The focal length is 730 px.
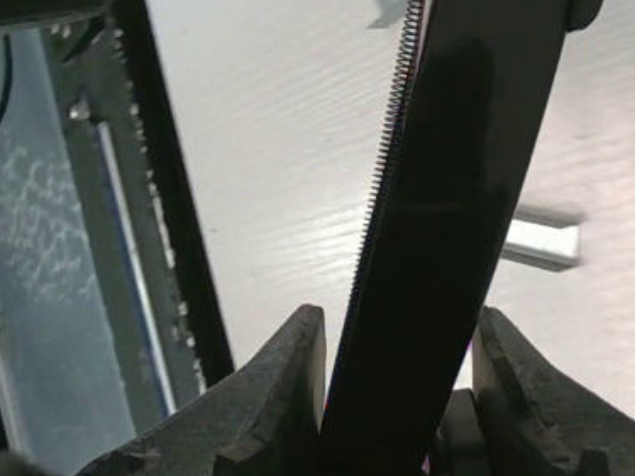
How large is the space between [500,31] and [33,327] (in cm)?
65.2

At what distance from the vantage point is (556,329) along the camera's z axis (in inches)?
7.97

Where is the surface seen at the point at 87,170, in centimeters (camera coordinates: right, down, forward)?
(-14.5, -4.3, 48.6)

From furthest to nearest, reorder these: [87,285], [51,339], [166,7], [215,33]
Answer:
[51,339] → [87,285] → [166,7] → [215,33]

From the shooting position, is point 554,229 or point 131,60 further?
point 131,60

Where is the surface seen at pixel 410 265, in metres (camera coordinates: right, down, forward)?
(0.014, 0.004, 0.109)

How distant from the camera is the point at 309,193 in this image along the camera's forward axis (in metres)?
0.294

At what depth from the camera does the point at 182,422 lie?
3.61 inches

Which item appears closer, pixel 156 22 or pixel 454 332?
pixel 454 332

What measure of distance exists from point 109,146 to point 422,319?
0.372 metres

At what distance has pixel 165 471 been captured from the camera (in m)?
0.074

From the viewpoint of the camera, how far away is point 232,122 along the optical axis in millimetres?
332

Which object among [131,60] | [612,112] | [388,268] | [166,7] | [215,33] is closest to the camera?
[388,268]

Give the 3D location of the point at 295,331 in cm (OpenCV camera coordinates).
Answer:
(-0.3, 1.6, 12.7)

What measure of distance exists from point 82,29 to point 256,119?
0.581 feet

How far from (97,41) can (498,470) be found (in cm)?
39.3

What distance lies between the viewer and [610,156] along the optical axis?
0.179m

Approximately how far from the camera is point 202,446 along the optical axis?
83mm

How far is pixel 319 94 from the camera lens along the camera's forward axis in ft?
0.904

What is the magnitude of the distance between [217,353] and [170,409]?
0.260ft

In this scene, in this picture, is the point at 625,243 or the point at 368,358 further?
the point at 625,243

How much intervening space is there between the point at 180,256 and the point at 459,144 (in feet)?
1.037

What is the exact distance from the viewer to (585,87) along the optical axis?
181 millimetres
